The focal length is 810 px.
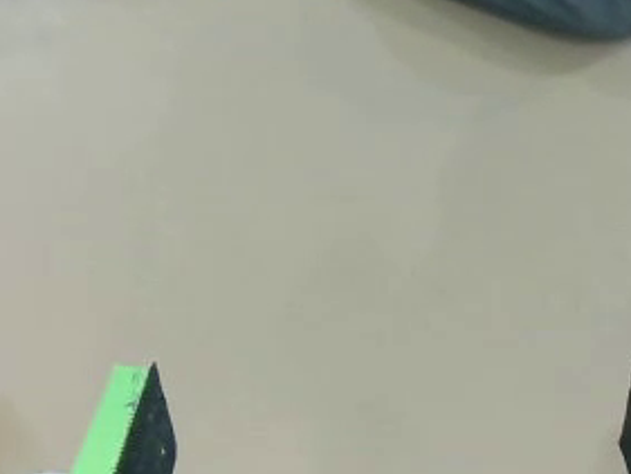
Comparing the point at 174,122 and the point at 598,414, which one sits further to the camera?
the point at 174,122

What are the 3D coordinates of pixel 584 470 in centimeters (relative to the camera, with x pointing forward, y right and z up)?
(47.6, 16.4, -14.9)

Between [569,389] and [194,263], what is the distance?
0.843ft

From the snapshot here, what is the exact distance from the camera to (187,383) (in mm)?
508

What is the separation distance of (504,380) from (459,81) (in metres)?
0.226

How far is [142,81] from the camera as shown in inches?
23.53

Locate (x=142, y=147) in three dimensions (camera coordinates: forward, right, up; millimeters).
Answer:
(576, -125, 63)

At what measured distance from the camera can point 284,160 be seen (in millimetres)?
569

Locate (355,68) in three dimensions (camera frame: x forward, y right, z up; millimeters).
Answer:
(599, 29, 125)

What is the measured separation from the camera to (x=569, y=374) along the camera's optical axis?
0.502 meters

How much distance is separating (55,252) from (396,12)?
315mm

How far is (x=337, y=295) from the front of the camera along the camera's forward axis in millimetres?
529

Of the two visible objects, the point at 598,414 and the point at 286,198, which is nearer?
the point at 598,414

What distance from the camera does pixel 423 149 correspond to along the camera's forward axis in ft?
1.868

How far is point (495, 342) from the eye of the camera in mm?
512

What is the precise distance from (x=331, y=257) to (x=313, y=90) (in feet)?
0.430

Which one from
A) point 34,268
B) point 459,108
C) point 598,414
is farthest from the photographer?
point 459,108

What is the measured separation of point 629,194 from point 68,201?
39.8cm

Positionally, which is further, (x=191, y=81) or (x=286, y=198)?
(x=191, y=81)

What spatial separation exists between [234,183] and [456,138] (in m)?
0.160

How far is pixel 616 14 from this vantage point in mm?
557

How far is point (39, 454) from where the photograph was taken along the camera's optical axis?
49.2 centimetres

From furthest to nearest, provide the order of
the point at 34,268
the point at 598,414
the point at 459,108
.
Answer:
the point at 459,108 → the point at 34,268 → the point at 598,414
